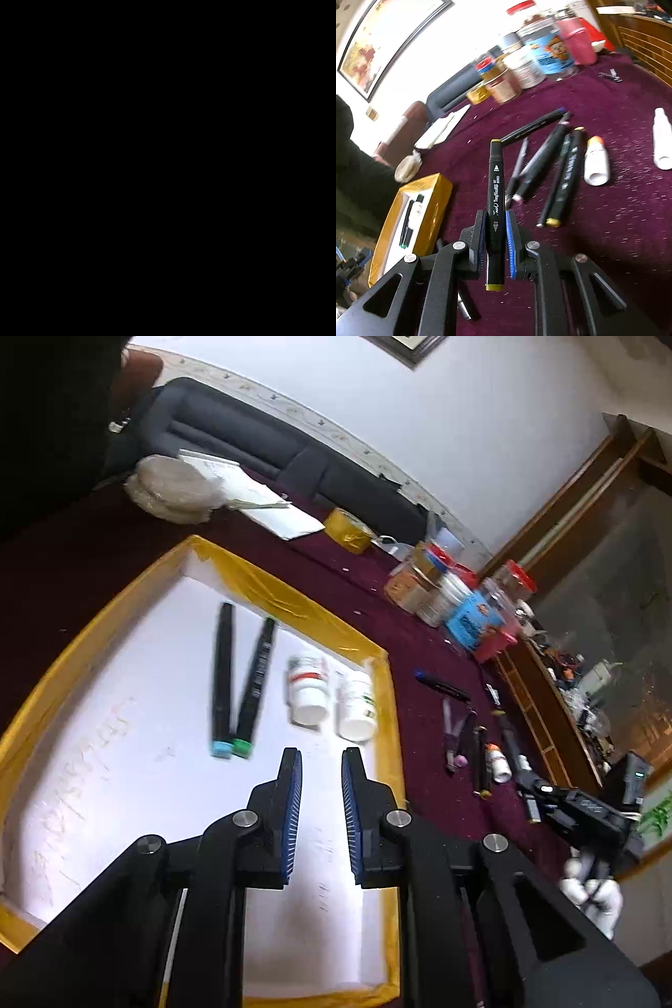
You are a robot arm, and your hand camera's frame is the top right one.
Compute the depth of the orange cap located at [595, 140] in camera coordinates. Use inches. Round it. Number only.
7
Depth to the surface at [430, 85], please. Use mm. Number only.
1598
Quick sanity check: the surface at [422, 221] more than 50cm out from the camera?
No
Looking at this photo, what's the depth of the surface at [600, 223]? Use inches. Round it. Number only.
5
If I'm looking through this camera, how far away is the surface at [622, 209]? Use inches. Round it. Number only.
5
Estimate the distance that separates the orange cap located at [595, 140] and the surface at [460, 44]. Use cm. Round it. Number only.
174
